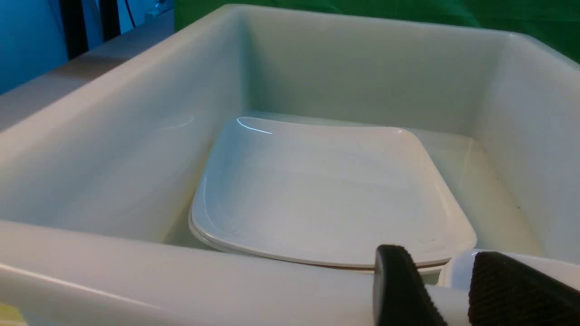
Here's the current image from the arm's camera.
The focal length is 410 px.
Input: What's the range from the camera to the spot at pixel (245, 183)?
Output: Somewhere near 40.1 cm.
Input: Depth ordering question: the spot at pixel (435, 216) in front of the spot at pixel (123, 52) relative to the camera? True or false?
Output: true
Input: Is the spot at pixel (82, 187) more in the foreground than the spot at pixel (379, 117)? True or false?
Output: true
Input: Say whether the spot at pixel (249, 207) is located less than 52 cm from the camera that shot this. True or false?
Output: true
Input: Say the depth of the spot at pixel (362, 117).
Output: Somewhere near 59.8 cm.
